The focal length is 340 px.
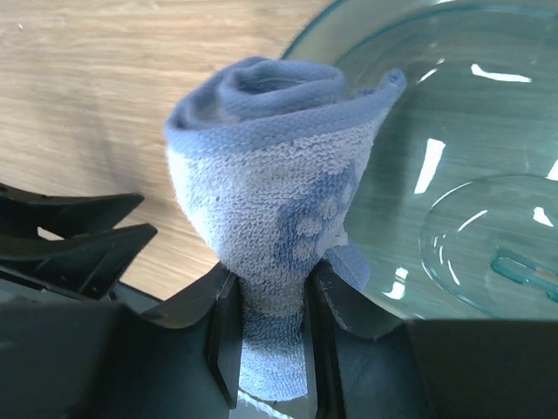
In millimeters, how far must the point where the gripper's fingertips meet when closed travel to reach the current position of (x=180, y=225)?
212

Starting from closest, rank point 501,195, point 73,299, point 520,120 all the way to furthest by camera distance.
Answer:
point 520,120, point 501,195, point 73,299

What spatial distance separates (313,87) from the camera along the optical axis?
10.3cm

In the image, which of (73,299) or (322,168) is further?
(73,299)

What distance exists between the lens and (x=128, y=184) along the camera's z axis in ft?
1.135

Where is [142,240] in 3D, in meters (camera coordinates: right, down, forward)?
(-0.124, 0.028, 0.307)

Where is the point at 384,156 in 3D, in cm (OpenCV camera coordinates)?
(6.3, -3.2, 20.6)

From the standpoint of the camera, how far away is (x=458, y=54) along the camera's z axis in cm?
16.3

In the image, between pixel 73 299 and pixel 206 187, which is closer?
pixel 206 187

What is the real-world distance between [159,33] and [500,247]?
0.862ft

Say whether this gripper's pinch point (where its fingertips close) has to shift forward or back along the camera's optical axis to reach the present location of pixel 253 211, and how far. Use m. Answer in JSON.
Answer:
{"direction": "back", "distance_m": 0.049}

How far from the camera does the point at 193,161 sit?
3.79 inches

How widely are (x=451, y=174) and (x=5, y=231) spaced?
1.092 ft

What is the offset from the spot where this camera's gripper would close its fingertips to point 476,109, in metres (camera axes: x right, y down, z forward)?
(0.102, -0.068, 0.021)

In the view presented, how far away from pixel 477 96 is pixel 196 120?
14.4 centimetres

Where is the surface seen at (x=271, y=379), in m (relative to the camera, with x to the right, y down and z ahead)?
(-0.003, 0.064, 0.128)

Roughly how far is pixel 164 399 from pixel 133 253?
28.4 cm

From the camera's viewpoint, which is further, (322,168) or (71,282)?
(71,282)

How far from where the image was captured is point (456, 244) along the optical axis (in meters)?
0.211

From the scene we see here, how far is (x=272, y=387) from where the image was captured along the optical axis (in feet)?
0.425

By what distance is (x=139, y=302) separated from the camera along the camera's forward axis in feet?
1.524

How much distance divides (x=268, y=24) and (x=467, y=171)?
14.2cm

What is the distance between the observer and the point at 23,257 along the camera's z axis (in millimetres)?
240

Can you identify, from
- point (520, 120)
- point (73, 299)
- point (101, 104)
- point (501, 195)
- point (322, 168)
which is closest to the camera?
point (322, 168)

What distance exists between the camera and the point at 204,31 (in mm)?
221

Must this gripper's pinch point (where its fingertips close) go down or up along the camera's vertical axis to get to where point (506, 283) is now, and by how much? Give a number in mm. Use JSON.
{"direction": "down", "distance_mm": 28}

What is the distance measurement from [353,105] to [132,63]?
0.763 ft
